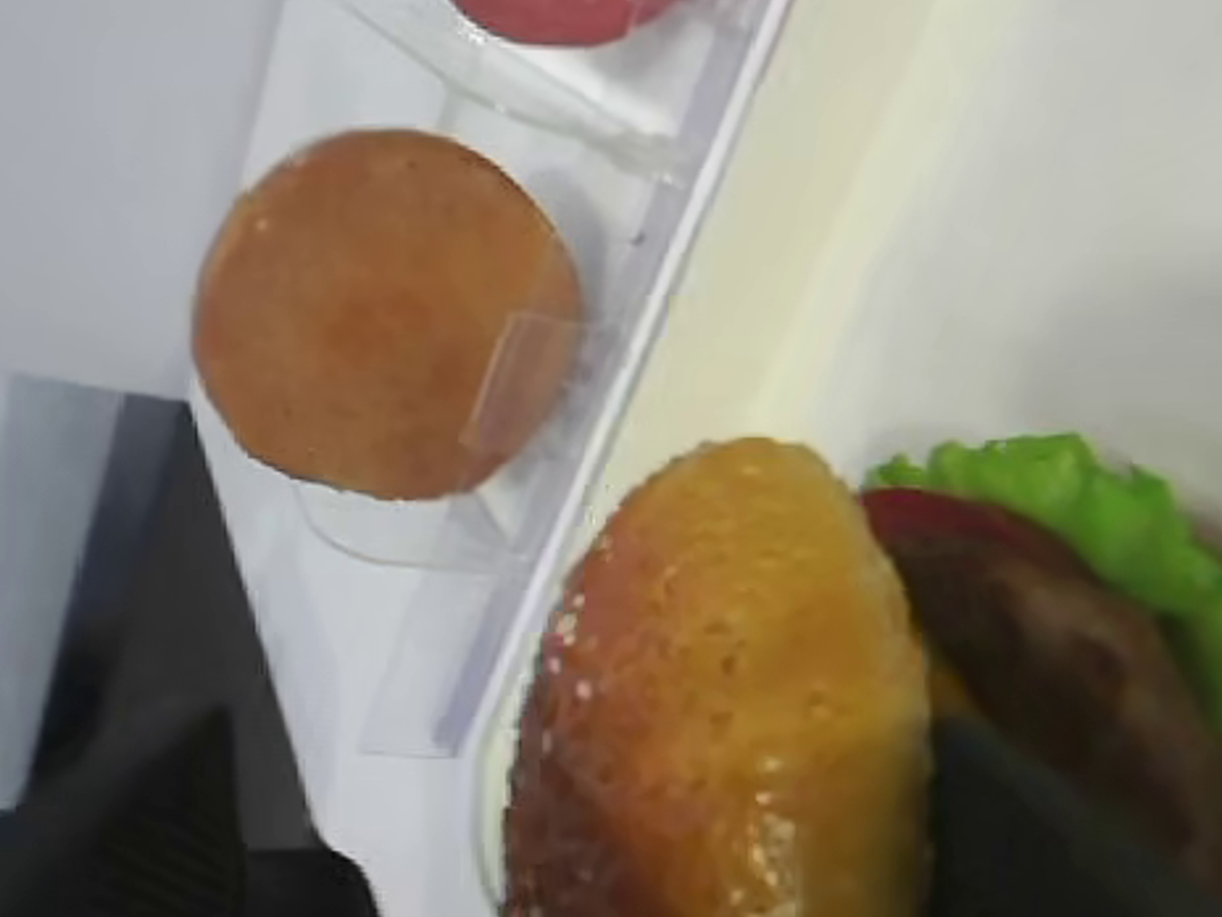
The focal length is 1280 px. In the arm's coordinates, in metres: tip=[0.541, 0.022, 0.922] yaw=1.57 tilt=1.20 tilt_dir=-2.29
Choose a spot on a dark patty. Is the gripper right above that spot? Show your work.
Dark patty: pixel (1073, 681)
Going straight down, the gripper lands at: (587, 772)
Offset right in the picture ≈ 0.004 m
Offset up in the picture ≈ 0.012 m
Picture right, in the arm's axes = (cos(yaw), sin(yaw)) = (cos(1.57), sin(1.57)) = (0.001, 1.000)
Picture up, in the arm's axes = (-sin(yaw), cos(yaw)) = (-1.000, 0.001)
Move = offset right × picture right + offset up × picture up = 0.004 × (0.001, 1.000) + 0.012 × (-1.000, 0.001) = (-0.012, 0.004) m
New position = tip + move = (0.541, 0.022) + (-0.012, 0.004) = (0.529, 0.026) m
Distance to move = √((-0.012)² + 0.004²) = 0.013 m
Lined up (within 0.02 m)? 0.013 < 0.02, so yes
